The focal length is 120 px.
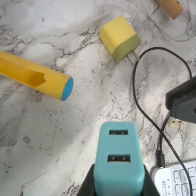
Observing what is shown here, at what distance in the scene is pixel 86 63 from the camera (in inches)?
6.88

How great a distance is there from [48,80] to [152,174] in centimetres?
17.5

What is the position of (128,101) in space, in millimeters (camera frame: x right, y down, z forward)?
(45, 5, 180)

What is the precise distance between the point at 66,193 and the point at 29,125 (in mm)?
81

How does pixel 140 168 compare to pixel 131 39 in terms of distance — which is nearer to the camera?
pixel 140 168

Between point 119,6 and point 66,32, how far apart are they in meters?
0.105

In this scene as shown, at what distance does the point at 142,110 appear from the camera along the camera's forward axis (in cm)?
18.2

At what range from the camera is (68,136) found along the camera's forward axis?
153 millimetres

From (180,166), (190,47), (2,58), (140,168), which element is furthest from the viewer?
(190,47)

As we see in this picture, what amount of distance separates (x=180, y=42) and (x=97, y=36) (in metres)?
0.173

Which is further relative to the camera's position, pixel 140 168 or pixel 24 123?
pixel 24 123

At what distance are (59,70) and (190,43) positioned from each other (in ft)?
0.861

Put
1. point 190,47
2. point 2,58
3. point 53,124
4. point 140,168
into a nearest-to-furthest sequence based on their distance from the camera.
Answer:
point 140,168, point 2,58, point 53,124, point 190,47

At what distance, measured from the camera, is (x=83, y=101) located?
16.5 centimetres

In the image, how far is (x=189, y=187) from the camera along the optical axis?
0.175 meters

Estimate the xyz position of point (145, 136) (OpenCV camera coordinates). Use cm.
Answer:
(7.0, 5.3, 17.7)

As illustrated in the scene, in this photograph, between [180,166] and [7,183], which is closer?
[7,183]

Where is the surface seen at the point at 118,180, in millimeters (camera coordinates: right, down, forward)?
(10, 38, 60)

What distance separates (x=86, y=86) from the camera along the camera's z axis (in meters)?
0.169

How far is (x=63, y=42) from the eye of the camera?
0.172m

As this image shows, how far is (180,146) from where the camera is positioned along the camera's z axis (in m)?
0.189

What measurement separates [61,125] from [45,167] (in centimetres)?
4.2

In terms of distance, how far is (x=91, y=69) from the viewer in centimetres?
17.5
